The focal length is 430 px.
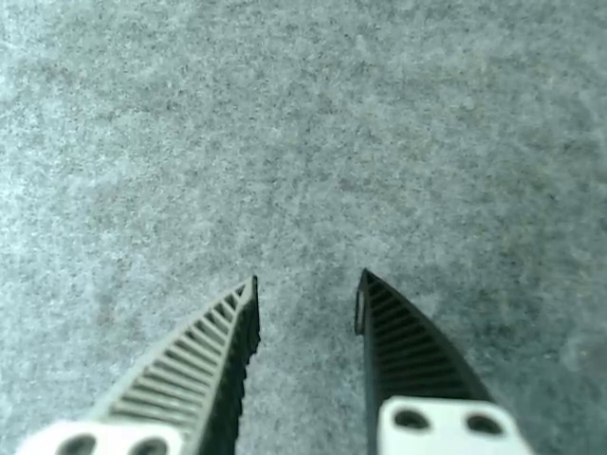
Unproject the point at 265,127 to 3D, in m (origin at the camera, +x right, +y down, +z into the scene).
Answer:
(-0.013, -0.035, 0.144)

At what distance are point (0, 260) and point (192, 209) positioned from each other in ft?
0.221

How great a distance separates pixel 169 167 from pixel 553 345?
0.428 ft

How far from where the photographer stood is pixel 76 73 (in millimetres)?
155

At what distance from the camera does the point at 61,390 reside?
133mm

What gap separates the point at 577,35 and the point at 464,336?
4.16 inches

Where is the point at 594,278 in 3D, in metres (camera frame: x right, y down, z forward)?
(0.085, 0.014, 0.125)

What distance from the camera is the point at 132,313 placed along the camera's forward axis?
0.136 m

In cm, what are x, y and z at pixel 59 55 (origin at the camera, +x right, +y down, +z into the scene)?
(-8.9, -6.4, 15.7)

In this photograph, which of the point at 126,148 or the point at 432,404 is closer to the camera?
the point at 432,404

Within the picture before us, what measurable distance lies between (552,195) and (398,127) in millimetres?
51

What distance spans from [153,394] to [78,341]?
67mm

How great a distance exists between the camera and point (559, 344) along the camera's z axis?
12.2 cm

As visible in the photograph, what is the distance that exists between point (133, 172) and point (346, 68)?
8.1 centimetres

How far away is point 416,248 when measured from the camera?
132 millimetres

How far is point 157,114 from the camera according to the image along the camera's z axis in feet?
0.489

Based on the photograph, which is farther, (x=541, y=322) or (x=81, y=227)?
(x=81, y=227)

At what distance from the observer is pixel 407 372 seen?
87mm

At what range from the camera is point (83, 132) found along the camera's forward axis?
0.151m

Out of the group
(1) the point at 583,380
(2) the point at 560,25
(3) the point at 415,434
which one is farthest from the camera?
(2) the point at 560,25

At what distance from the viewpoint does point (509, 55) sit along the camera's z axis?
0.141m

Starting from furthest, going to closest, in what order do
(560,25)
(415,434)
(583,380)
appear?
1. (560,25)
2. (583,380)
3. (415,434)

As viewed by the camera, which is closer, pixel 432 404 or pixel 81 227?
pixel 432 404
